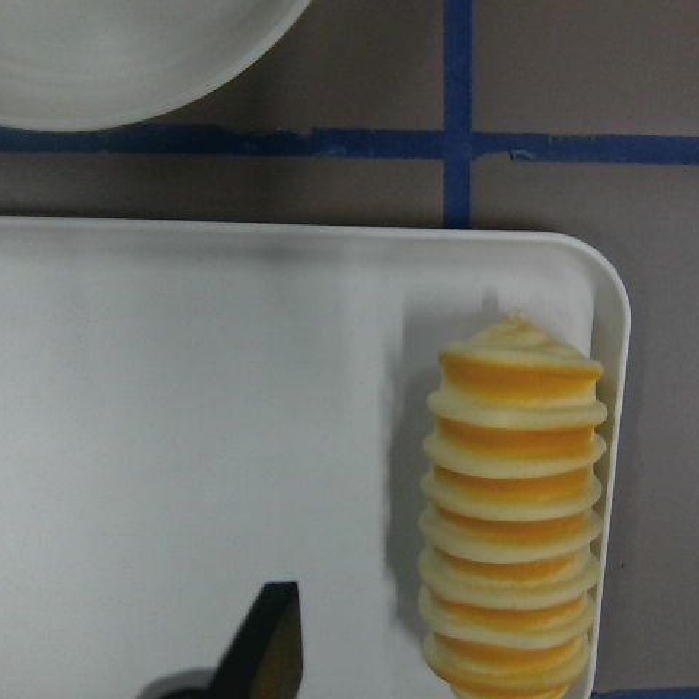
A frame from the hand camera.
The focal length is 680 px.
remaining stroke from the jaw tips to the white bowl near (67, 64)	3.0 inches
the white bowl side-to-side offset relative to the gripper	Left 5.4 inches
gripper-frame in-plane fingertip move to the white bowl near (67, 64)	Left 5.4 inches, up 5.7 inches
